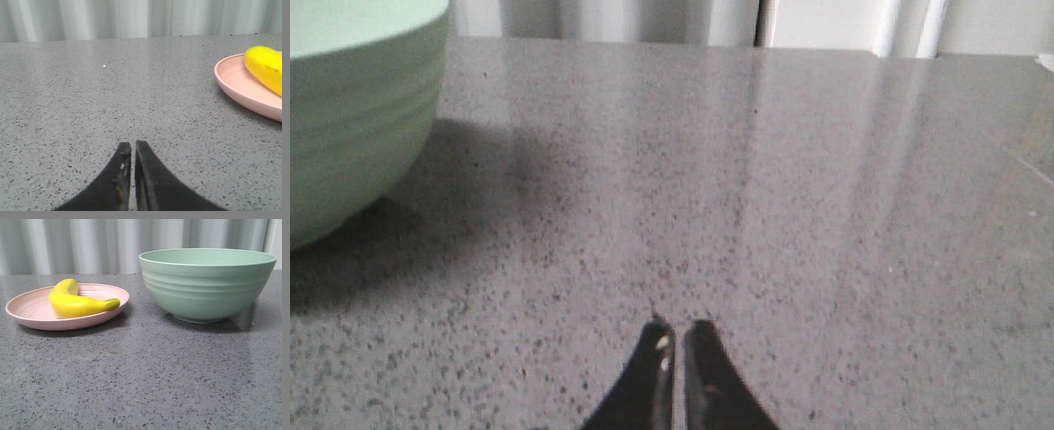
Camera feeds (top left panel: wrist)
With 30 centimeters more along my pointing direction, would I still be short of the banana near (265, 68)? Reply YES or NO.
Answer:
NO.
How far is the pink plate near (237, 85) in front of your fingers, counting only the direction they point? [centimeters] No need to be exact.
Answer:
Approximately 21 centimeters.
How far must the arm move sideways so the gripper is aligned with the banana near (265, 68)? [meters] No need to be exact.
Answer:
Right: 0.17 meters.
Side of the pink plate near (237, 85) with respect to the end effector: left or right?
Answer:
Right.
